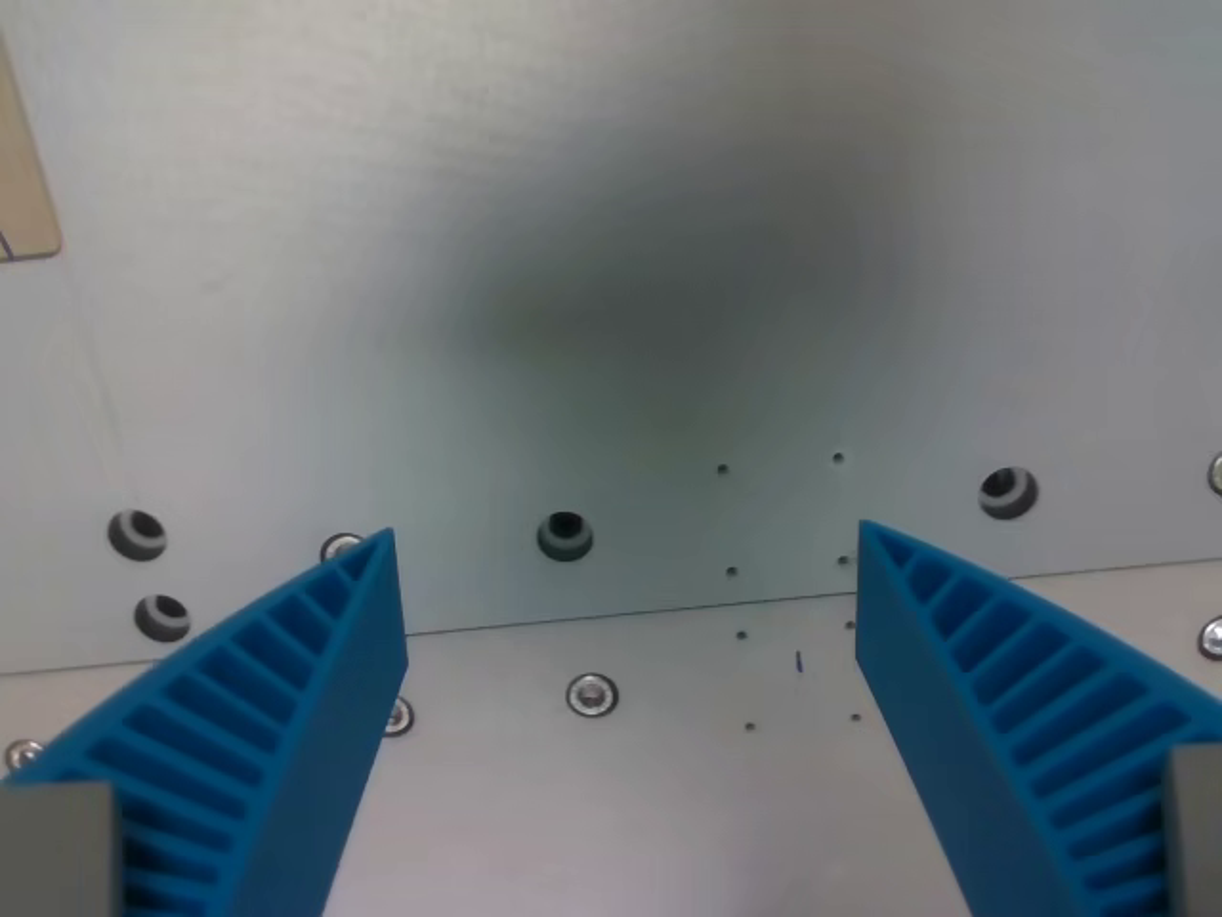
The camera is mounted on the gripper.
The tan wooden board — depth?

33.8cm

